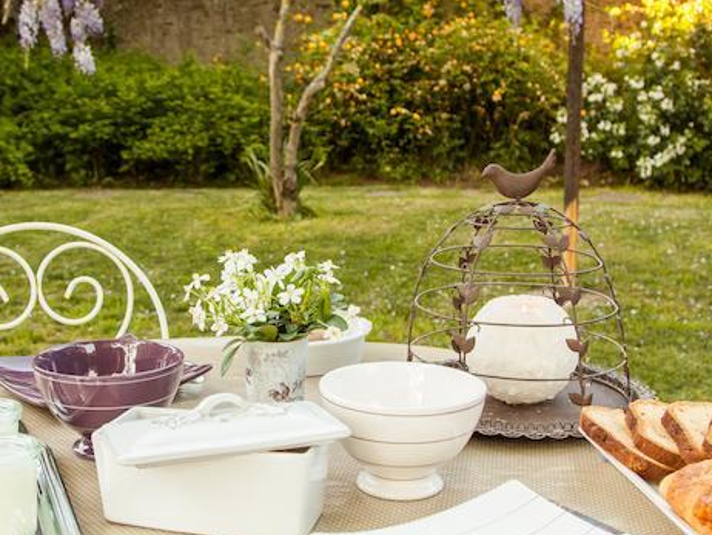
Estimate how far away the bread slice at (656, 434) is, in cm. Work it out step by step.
Edge pixels: (649, 399), (673, 469)
True size ~ 8.5 cm
Apparent size = sqrt((673 - 649)**2 + (469 - 399)**2) = 74 px
Focal length ~ 1040 px
Distance = focal length * true size / apparent size = 1040 * 8.5 / 74 = 119.5 cm
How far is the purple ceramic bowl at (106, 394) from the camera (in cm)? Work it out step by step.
Edge pixels: (33, 369), (184, 369)
True size ~ 18.8 cm
Apparent size = 184 - 33 = 151 px
Distance = focal length * true size / apparent size = 1040 * 18.8 / 151 = 129.5 cm
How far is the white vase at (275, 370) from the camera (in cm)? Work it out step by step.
Edge pixels: (244, 370), (306, 370)
True size ~ 8.2 cm
Apparent size = 306 - 244 = 62 px
Distance = focal length * true size / apparent size = 1040 * 8.2 / 62 = 137.5 cm
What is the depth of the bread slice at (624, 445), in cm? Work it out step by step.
Edge pixels: (589, 405), (656, 483)
True size ~ 12.0 cm
Apparent size = sqrt((656 - 589)**2 + (483 - 405)**2) = 103 px
Distance = focal length * true size / apparent size = 1040 * 12.0 / 103 = 121.2 cm
